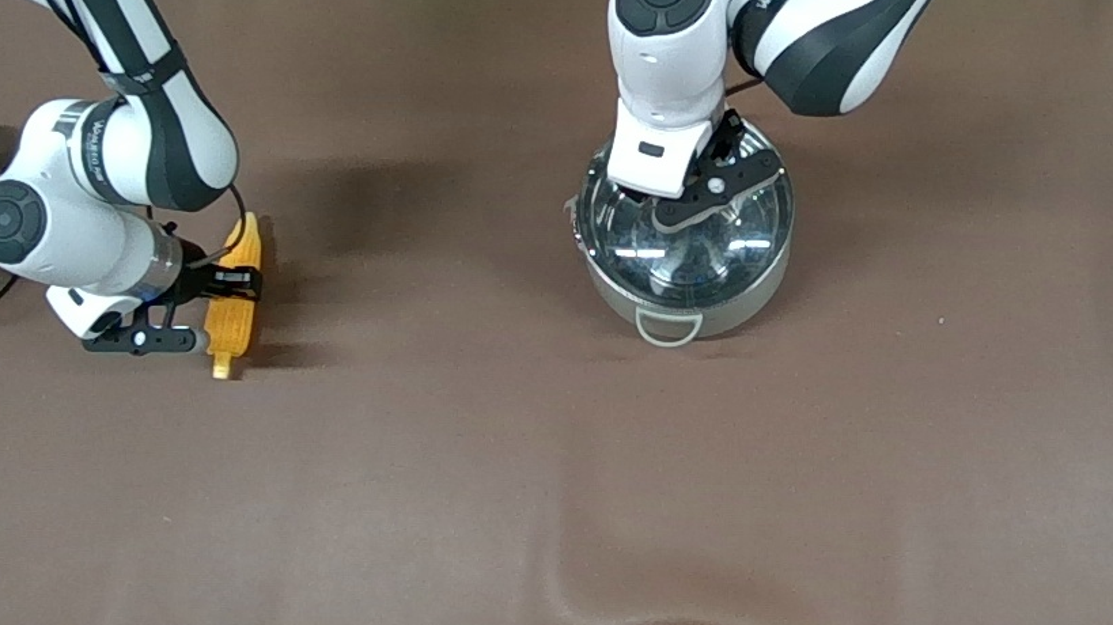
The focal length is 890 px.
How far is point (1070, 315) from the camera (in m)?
1.082
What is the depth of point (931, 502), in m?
1.005
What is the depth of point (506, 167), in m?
1.159
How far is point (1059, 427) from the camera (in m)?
1.033
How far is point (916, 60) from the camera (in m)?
1.205
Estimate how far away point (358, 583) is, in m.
0.993
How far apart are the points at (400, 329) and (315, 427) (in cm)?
14.7
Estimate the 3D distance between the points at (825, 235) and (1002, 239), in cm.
22.1
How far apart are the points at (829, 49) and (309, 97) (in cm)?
85.1
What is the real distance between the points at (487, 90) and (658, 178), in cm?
56.2
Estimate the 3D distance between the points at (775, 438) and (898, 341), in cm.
19.0
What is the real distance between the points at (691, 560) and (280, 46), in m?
0.882
